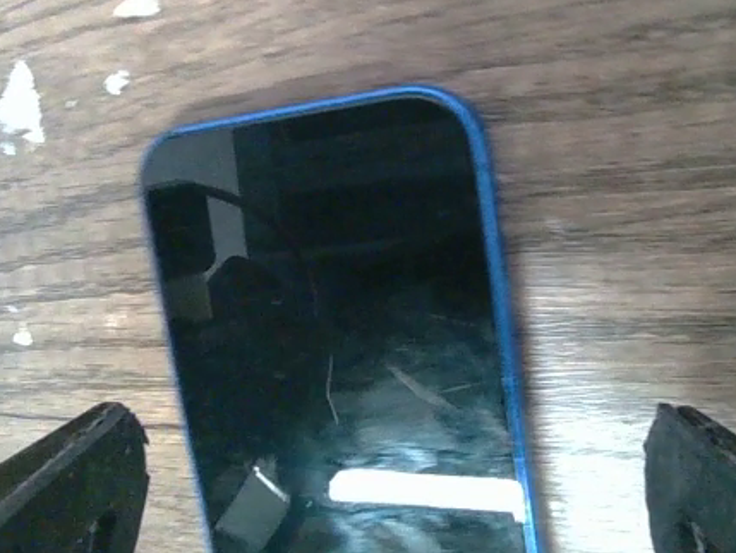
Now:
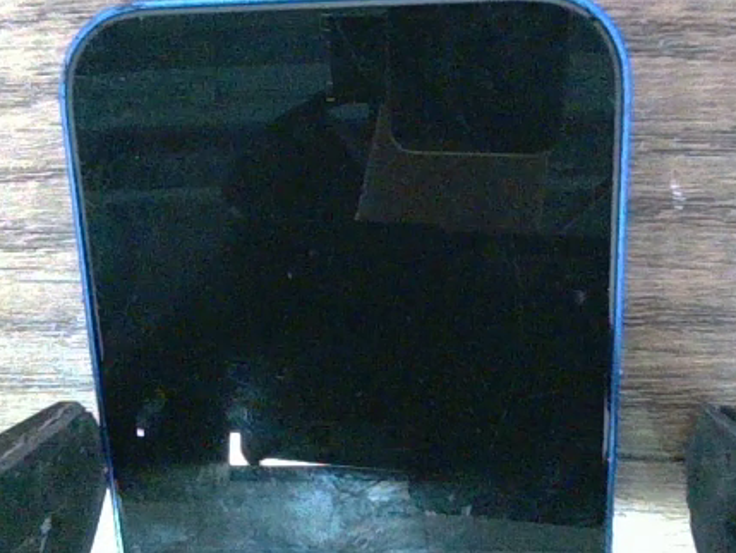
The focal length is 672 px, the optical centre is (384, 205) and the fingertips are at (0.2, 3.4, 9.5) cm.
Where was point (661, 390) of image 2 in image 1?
[573, 390]
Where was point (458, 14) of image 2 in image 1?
[360, 113]
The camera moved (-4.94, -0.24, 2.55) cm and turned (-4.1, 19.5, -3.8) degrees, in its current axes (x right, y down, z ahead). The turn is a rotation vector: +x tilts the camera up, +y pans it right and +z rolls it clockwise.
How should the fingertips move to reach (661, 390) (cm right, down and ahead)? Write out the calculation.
Match in image 1: (573, 390)
Lens distortion: small
Corrected for the turn = (573, 390) rotated by (4.1, -19.5, 3.8) degrees = (328, 338)
Parallax in x = 328 - 661 = -333 px
Pixels from centre = 328 - 384 = -56 px
Depth = (focal length * move right - pixels from centre * move ahead) / parallax = (672 * (-4.94) - (-56) * 2.55) / (-333) = (-3319.68 - (-142.8)) / (-333) = -3176.88 / (-333) = 9.5 cm
Right of the camera = (x - centre x) * depth / focal length = (661 - 384) * 9.5 / 672 = 3.9 cm
Down from the camera = (y - centre y) * depth / focal length = (390 - 205) * 9.5 / 672 = 2.6 cm
From the fingertips = (right, down, depth) - fingertips = (3.9, 2.6, 9.5) - (0.2, 3.4, 9.5) = (3.7, -0.8, 0.0) cm
Would closing now pinch that exact spot? maybe
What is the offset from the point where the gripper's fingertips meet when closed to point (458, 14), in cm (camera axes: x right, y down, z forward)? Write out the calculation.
Match in image 1: (360, 113)
Lens distortion: small
Corrected for the turn = (360, 113) rotated by (4.1, -19.5, 3.8) degrees = (125, 45)
Parallax in x = 125 - 458 = -333 px
Pixels from centre = 125 - 384 = -259 px
Depth = (focal length * move right - pixels from centre * move ahead) / parallax = (672 * (-4.94) - (-259) * 2.55) / (-333) = (-3319.68 - (-660.45)) / (-333) = -2659.23 / (-333) = 8.0 cm
Right of the camera = (x - centre x) * depth / focal length = (458 - 384) * 8.0 / 672 = 0.9 cm
Down from the camera = (y - centre y) * depth / focal length = (14 - 205) * 8.0 / 672 = -2.3 cm
From the fingertips = (right, down, depth) - fingertips = (0.9, -2.3, 8.0) - (0.2, 3.4, 9.5) = (0.7, -5.7, -1.5) cm
Would closing now pinch that exact spot? no
